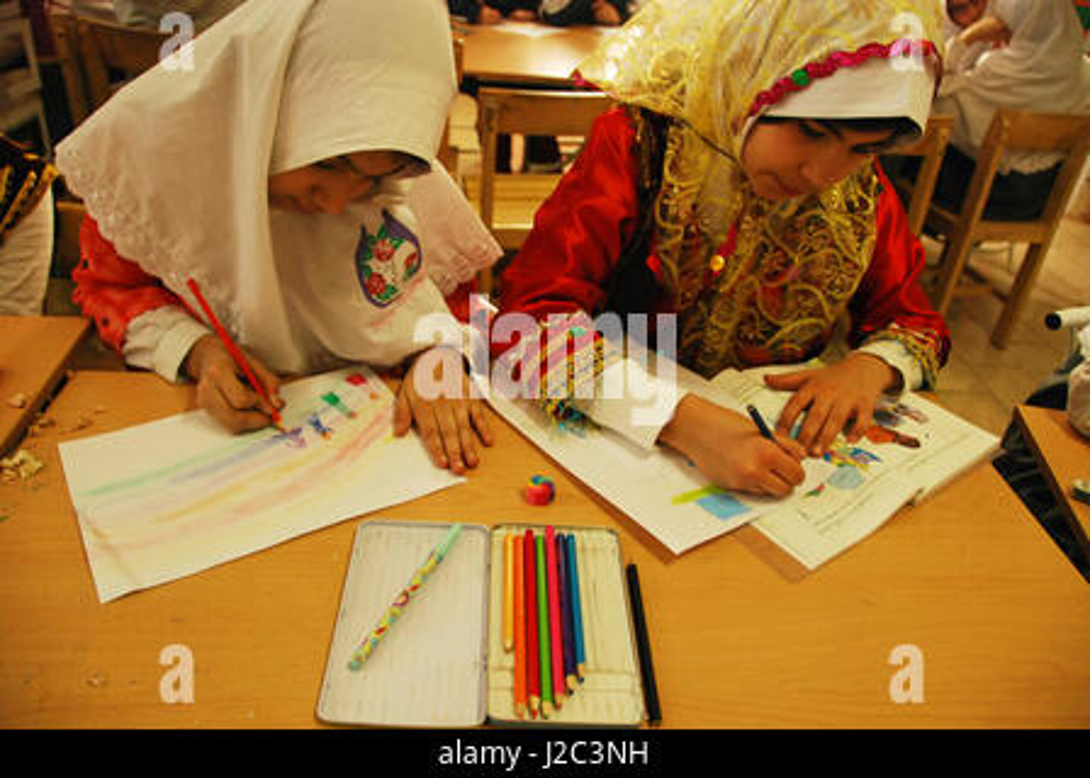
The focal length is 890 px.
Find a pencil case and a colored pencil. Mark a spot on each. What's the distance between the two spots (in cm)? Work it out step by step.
Pencil case: pixel (468, 633), depth ≈ 58.1 cm
Colored pencil: pixel (531, 623), depth ≈ 58.1 cm
Offset across the image ≈ 4.2 cm
Depth offset = 58.1 - 58.1 = 0.0 cm
Straight-line distance = sqrt(offset across the image^2 + depth offset^2) = sqrt(4.2^2 + 0.0^2) = 4.2 cm
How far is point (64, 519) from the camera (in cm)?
63.0
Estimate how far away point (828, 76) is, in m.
0.704
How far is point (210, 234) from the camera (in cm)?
73.2
